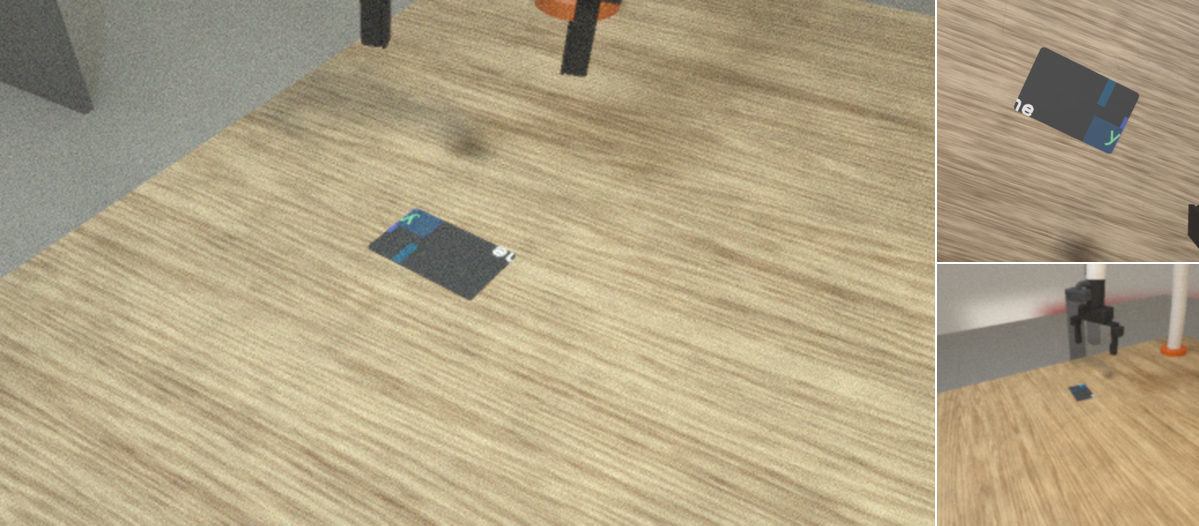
The card located at (1076, 100) has a depth from the camera of 24.3 cm.
From the lens, pixel (989, 14) is about 23.9 cm away.
From where the picture was taken, pixel (978, 115) is about 24.5 cm away.
Looking through the camera, pixel (956, 111) is about 24.5 cm away.
The range from the camera to pixel (991, 146) is 24.7 cm.
The camera sees pixel (1107, 7) at a depth of 23.8 cm.
Seen from the camera, pixel (1115, 174) lies at a depth of 24.9 cm.
